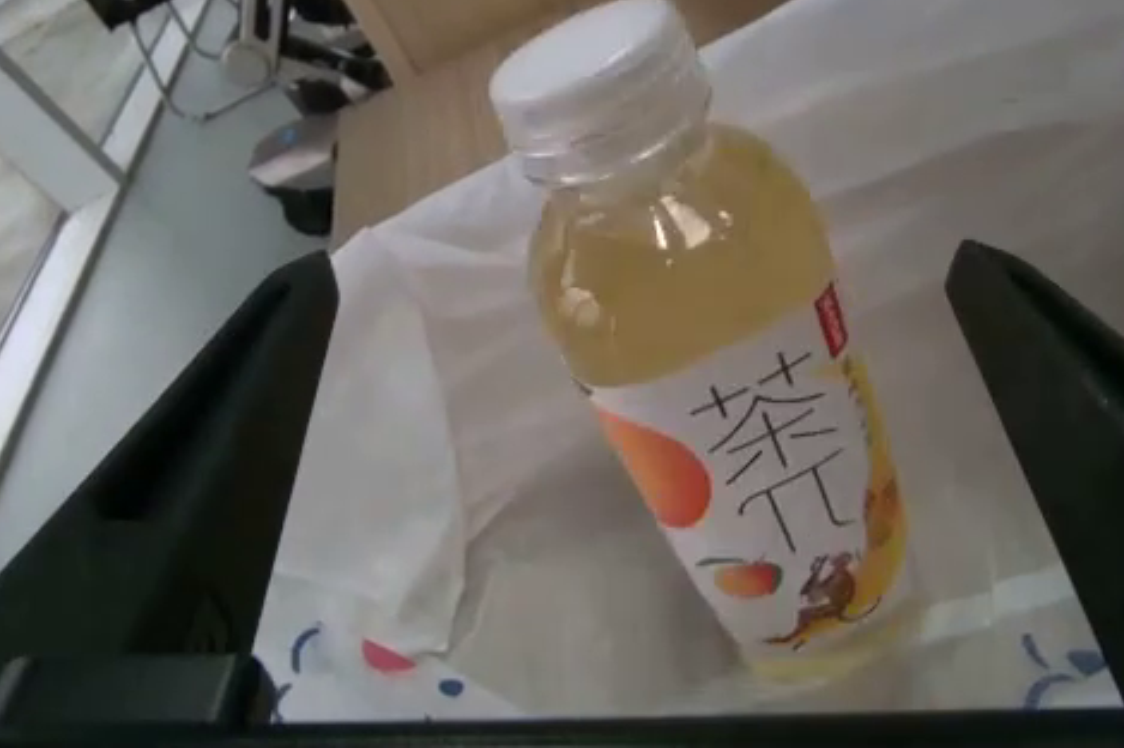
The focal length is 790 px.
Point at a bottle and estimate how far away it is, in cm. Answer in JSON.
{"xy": [684, 267], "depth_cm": 14.3}
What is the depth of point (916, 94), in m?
0.20
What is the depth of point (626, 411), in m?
0.16
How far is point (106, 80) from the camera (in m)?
2.96
